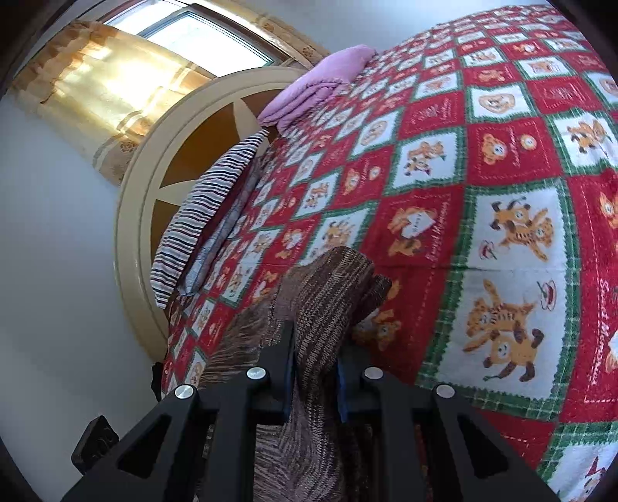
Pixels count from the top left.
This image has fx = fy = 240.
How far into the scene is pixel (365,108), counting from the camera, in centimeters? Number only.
41.7
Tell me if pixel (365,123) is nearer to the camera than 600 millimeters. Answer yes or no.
Yes
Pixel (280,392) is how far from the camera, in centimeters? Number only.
7.1
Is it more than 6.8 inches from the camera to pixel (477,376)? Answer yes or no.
No
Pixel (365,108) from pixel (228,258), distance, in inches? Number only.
17.9
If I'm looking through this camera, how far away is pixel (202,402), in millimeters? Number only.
62
